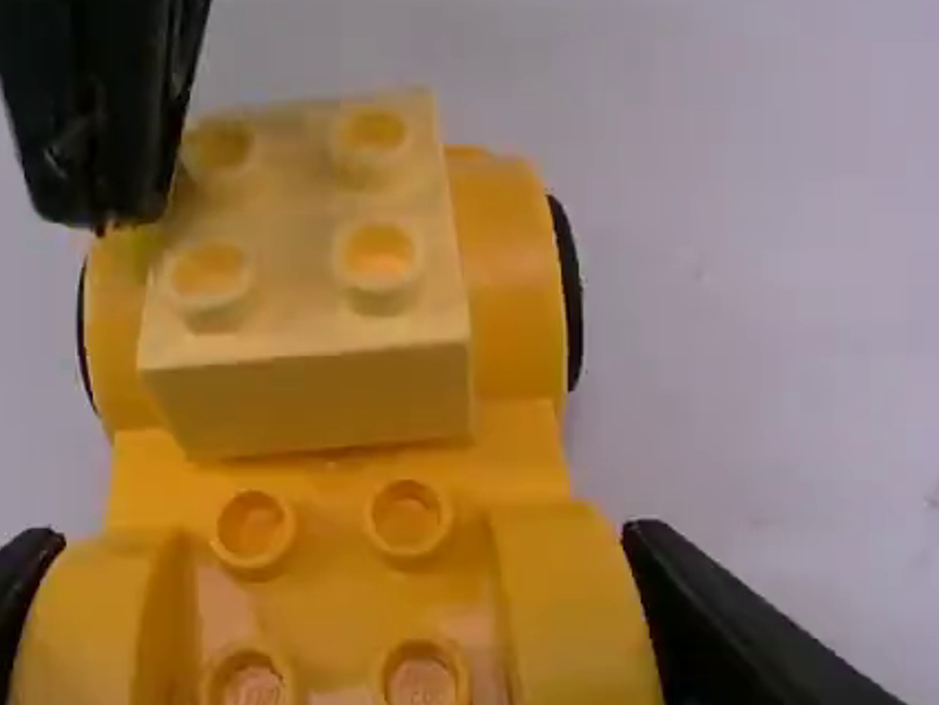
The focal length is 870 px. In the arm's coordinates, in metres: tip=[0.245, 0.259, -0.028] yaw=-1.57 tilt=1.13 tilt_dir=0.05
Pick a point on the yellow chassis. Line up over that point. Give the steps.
Yellow chassis: pixel (343, 485)
Spot straight below the gripper: (349, 577)
Offset right in the picture ≈ 0.000 m
Offset up in the picture ≈ 0.007 m
Picture right, in the arm's axes = (cos(yaw), sin(yaw)) = (cos(-1.57), sin(-1.57)) = (0.001, -1.000)
Picture up, in the arm's axes = (-sin(yaw), cos(yaw)) = (1.000, 0.001)
Move = offset right · picture right + offset up · picture up = 0.000 · (0.001, -1.000) + 0.007 · (1.000, 0.001) = (0.007, 0.000) m
Goal = tip + move = (0.245, 0.259) + (0.007, 0.000) = (0.252, 0.259) m
Length of the move = √(0.007² + 0.000²) = 0.007 m
Lined up to begin with (within 0.02 m)? 0.007 < 0.02, so yes
